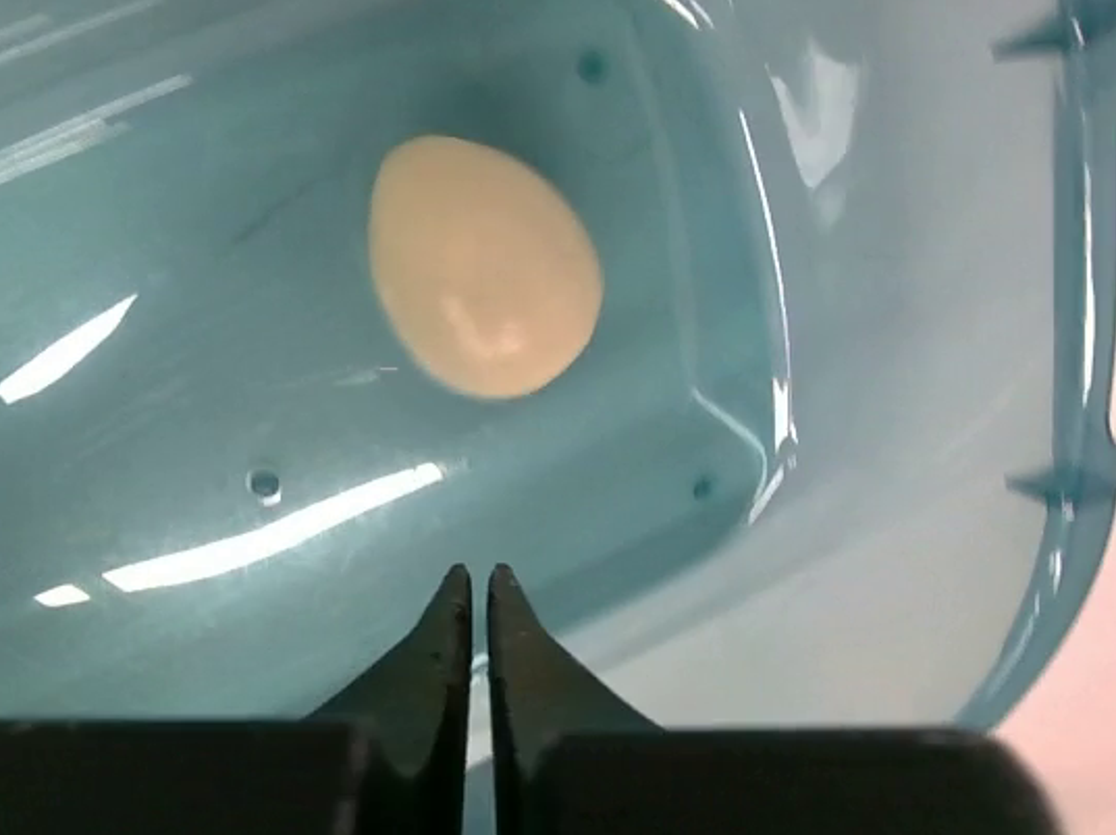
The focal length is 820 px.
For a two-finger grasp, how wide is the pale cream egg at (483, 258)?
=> about 5.5 centimetres
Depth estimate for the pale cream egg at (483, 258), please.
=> about 20.8 centimetres
